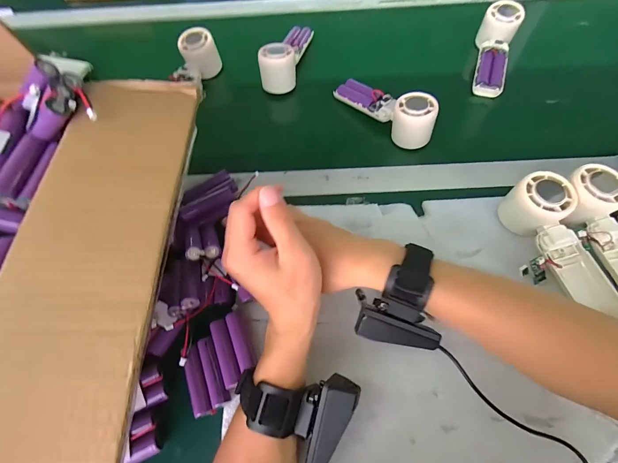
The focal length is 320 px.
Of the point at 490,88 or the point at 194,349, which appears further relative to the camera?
the point at 490,88

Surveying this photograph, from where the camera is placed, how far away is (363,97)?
0.47 metres

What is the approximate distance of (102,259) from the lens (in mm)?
215

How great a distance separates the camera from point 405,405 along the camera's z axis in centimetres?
29.8

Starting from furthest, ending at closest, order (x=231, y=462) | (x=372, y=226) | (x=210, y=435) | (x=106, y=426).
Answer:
(x=372, y=226), (x=210, y=435), (x=231, y=462), (x=106, y=426)

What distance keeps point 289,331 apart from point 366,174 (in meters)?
0.26

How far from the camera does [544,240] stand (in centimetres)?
33.4

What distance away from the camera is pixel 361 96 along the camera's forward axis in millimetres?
477

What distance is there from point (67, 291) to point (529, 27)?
87.9 cm

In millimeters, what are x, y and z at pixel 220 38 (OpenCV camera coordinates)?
(-169, -369, 608)

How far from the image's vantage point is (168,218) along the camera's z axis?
9.15 inches

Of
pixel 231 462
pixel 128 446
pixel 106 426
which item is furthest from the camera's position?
pixel 128 446

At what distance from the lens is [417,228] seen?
380mm

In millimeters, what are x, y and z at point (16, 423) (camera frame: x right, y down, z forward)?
(-159, 104, 173)

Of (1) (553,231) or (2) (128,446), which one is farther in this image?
(1) (553,231)

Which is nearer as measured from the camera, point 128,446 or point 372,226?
point 128,446

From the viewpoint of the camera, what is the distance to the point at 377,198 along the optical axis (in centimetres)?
41.6

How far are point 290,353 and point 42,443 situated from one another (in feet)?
0.50

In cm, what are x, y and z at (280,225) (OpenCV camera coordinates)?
(-2.2, -0.5, 23.6)

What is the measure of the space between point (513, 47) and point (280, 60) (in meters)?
0.54

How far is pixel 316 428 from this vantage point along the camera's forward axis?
0.829 ft

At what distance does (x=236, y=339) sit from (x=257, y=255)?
0.12 metres

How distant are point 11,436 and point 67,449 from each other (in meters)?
0.03
